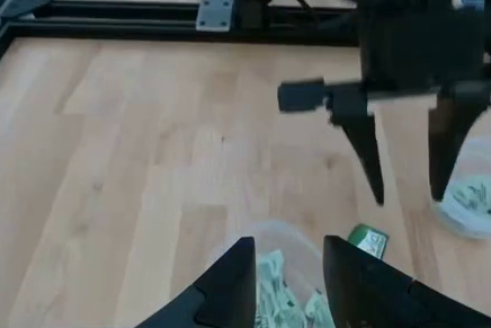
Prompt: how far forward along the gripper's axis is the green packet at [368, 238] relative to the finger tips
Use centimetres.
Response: Roughly 23.2 cm

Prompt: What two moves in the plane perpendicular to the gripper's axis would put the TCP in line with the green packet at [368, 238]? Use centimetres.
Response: 10.6 cm to the right / 12.2 cm down

